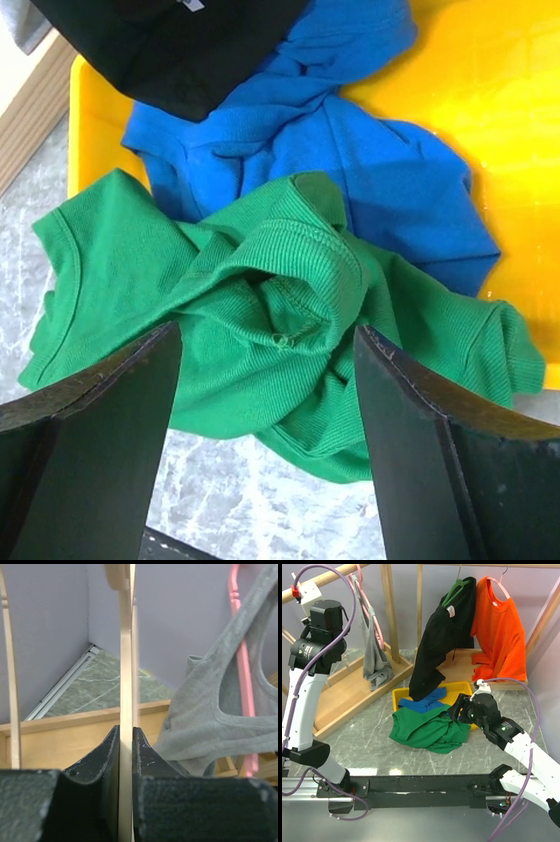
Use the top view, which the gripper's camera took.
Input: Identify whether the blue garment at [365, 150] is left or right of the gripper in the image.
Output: right
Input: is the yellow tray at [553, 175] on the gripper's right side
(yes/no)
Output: yes
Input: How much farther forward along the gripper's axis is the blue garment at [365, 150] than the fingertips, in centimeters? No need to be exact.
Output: ~17 centimeters
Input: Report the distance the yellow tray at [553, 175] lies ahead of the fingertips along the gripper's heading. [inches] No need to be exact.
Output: ~5 inches
